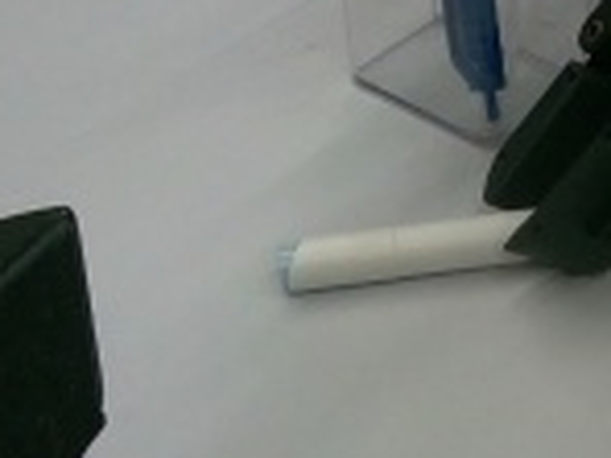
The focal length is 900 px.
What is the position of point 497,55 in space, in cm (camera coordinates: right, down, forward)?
(5.1, -4.6, 23.4)

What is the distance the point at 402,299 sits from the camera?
21.7cm

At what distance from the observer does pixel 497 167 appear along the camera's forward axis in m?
0.223

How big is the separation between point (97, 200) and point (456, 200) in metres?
0.099

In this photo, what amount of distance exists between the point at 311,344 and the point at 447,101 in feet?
0.282

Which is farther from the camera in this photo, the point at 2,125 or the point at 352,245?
the point at 2,125

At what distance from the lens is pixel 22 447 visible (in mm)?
86

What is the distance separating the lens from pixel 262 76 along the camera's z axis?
29.2 centimetres

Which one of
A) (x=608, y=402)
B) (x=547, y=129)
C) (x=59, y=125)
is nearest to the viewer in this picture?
(x=608, y=402)

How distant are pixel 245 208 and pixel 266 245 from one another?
16 mm

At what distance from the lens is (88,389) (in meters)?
0.097

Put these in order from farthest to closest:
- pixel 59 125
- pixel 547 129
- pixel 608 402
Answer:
pixel 59 125
pixel 547 129
pixel 608 402

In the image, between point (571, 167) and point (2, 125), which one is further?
point (2, 125)

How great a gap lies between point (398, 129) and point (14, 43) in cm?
14.1

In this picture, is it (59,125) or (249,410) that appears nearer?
(249,410)

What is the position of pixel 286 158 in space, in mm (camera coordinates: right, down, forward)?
(-4, -20, 262)

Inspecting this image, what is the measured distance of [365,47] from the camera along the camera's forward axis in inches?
10.56

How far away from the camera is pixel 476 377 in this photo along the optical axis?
19.7 centimetres

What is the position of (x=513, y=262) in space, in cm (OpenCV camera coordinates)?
(5.1, 0.8, 21.6)

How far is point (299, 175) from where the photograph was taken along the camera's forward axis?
0.840 feet

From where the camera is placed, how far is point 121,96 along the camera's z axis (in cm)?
29.4

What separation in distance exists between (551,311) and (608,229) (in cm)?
2.6

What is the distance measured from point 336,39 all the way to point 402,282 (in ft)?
0.371
